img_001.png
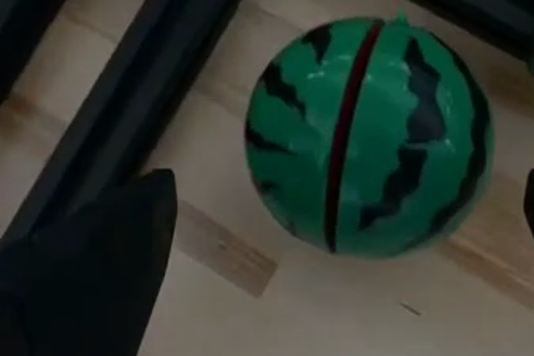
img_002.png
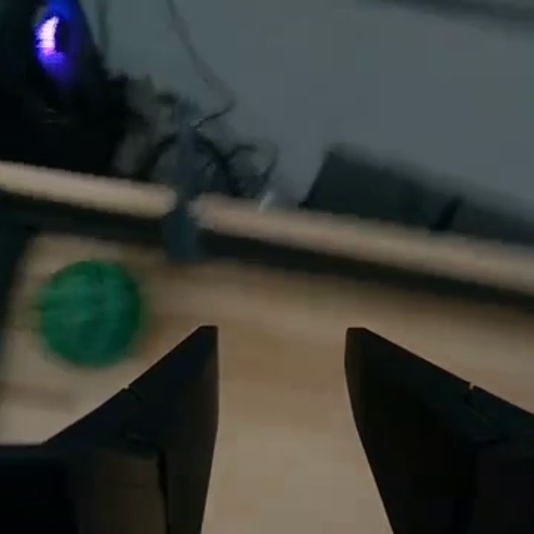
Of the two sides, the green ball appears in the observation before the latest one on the right.
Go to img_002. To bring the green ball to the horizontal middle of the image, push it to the right.
